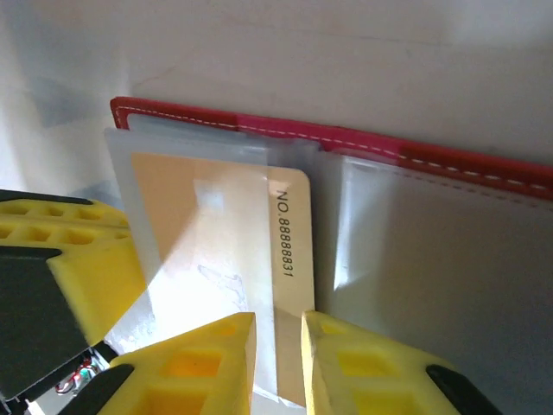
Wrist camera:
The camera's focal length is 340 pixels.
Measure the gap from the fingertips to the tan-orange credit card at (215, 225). 3.4 cm.
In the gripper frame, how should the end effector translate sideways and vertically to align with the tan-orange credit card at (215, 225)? 1.8 cm to the left; 2.6 cm up.
